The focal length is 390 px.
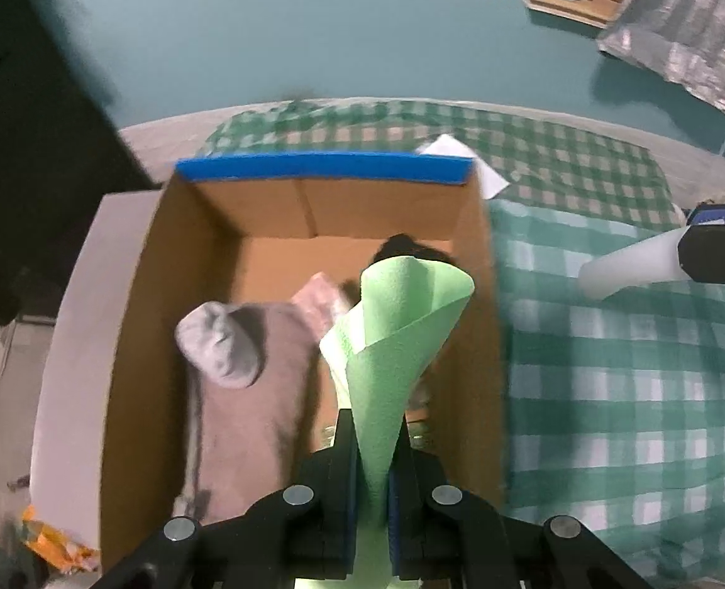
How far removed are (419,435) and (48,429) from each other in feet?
1.227

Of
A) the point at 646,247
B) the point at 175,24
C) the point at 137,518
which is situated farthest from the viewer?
the point at 175,24

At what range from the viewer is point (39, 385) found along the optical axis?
3.347 ft

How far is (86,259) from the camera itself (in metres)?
0.363

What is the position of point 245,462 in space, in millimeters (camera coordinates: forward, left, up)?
(235, 80, -113)

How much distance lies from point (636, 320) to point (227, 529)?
1.279ft

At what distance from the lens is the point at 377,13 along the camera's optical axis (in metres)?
0.614

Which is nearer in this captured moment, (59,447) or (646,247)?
(646,247)

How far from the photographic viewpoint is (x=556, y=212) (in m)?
0.361

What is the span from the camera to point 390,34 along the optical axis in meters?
0.662

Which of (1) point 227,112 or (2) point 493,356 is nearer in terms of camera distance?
(2) point 493,356

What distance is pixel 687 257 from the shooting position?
0.301 feet

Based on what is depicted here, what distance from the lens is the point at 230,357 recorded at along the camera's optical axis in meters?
0.243

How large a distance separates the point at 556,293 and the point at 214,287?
12.47 inches

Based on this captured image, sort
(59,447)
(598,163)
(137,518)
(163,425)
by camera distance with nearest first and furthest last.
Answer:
1. (137,518)
2. (163,425)
3. (59,447)
4. (598,163)

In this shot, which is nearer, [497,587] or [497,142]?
[497,587]

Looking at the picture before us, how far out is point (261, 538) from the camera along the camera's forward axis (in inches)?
2.44

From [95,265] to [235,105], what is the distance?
655mm

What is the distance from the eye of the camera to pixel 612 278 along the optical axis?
0.434ft

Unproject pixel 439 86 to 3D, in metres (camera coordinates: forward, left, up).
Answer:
(0.788, -0.175, 0.484)

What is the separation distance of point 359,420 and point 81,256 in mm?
435

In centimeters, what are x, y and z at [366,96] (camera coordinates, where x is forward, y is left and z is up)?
(83.0, -0.8, 47.1)

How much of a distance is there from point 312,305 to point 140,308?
125 millimetres
